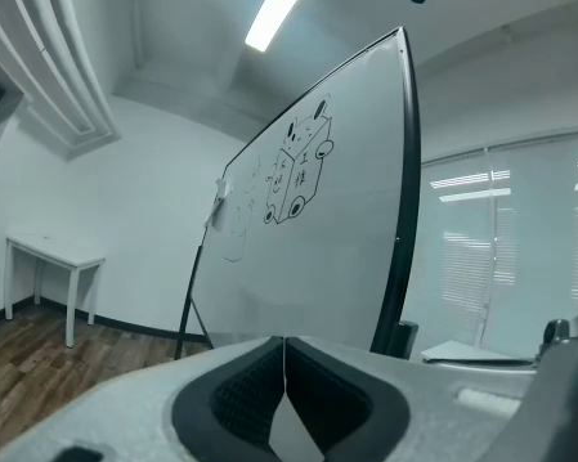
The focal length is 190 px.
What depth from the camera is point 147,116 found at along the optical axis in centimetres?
188.0

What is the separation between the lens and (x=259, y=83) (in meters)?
2.553

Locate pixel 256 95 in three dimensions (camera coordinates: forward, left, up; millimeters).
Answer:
(2696, 485, 2112)

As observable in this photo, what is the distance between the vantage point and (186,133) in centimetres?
211.7

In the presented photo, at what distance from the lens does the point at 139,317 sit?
69.07 inches

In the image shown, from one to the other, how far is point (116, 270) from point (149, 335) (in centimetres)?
83.8

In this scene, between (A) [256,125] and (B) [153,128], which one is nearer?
(B) [153,128]

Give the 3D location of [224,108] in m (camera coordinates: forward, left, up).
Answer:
(2.435, 0.888, 1.734)

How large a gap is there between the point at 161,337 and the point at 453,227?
11.016 ft

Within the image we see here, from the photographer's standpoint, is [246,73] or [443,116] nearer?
[443,116]

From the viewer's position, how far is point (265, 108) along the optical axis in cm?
274.2

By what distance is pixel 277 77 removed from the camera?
2453 mm

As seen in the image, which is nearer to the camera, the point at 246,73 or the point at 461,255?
the point at 461,255

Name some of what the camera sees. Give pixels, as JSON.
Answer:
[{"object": "whiteboard", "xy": [309, 240]}]

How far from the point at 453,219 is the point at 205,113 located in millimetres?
3151

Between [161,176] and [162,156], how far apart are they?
0.258 meters

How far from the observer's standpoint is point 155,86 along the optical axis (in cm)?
195.5

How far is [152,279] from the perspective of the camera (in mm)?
1859
